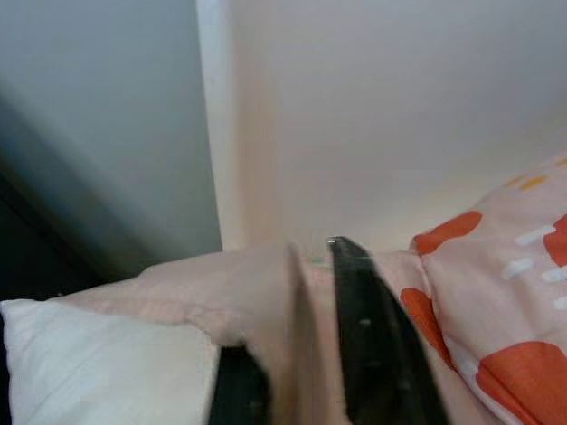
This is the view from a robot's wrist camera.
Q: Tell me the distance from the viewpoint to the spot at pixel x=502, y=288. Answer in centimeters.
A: 18.7
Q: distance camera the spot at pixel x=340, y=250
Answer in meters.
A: 0.090
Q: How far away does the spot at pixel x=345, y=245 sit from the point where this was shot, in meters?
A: 0.092
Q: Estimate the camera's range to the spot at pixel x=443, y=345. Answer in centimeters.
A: 20.2
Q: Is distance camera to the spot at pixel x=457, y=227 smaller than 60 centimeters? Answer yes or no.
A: Yes.
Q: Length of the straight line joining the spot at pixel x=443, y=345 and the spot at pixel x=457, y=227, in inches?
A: 3.3
